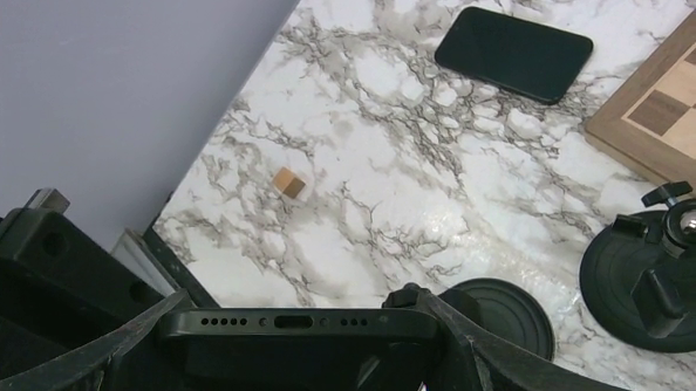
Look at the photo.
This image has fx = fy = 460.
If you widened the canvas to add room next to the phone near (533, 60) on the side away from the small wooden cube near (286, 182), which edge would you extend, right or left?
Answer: right
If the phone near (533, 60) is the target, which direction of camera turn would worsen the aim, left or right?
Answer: left
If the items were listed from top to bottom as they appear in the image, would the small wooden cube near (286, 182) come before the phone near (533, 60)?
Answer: no
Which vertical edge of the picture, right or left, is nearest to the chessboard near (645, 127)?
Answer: right
